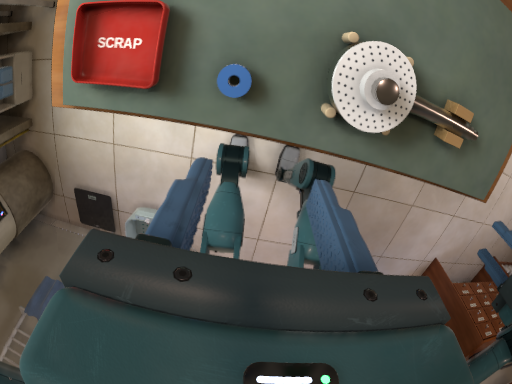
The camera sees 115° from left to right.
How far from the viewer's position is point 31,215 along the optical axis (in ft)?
3.899

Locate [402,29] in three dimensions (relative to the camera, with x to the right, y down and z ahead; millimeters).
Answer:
(188, -209, 244)

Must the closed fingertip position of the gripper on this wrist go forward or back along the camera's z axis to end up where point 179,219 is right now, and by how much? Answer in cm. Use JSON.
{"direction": "back", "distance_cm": 6.0}

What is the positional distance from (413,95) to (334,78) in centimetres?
10.6

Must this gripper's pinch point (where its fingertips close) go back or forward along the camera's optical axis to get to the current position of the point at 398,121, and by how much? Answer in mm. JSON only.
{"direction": "forward", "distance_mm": 120}

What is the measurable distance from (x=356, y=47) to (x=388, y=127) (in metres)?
0.105

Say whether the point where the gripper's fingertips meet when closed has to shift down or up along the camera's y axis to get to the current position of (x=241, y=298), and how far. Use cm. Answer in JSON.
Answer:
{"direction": "down", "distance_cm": 3.0}

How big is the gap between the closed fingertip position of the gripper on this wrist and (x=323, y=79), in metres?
0.206

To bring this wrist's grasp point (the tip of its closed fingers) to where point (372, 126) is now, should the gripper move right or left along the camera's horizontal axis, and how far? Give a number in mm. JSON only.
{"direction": "right", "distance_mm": 136}

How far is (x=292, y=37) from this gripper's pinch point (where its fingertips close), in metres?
0.212

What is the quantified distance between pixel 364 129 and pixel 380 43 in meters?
0.105

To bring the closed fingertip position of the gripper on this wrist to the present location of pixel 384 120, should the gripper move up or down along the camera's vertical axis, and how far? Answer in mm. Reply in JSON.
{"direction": "up", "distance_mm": 81}

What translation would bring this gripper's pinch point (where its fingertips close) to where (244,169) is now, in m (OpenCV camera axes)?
(-0.038, -0.063, 0.615)

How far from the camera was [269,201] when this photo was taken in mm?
1428

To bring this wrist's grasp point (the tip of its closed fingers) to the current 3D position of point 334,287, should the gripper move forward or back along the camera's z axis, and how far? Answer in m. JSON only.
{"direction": "back", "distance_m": 0.090}

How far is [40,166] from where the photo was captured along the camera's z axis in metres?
1.258

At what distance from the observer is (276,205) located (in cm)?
144.1

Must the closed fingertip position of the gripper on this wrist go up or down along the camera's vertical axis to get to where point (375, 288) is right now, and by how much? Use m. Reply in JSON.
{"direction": "down", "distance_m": 0.033}

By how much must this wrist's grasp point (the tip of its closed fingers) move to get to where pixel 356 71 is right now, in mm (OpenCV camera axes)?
(107, -128, 93)

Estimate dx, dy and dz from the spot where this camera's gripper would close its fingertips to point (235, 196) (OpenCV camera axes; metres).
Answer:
(-0.061, 0.018, 0.558)
